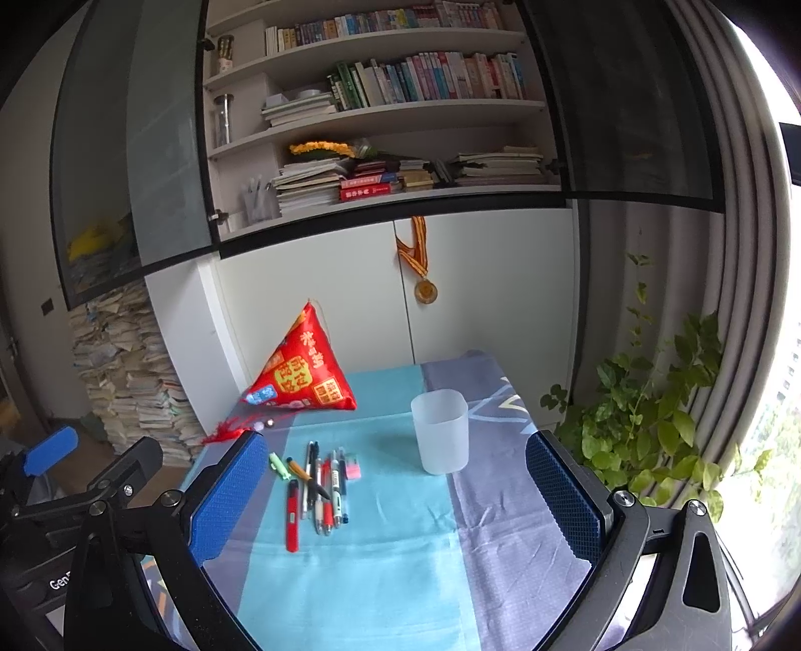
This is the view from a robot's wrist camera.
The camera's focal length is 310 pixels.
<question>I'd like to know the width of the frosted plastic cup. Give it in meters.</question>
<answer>0.064 m.</answer>
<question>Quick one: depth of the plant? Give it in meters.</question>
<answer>0.481 m.</answer>
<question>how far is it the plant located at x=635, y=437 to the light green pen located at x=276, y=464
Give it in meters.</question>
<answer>0.685 m.</answer>
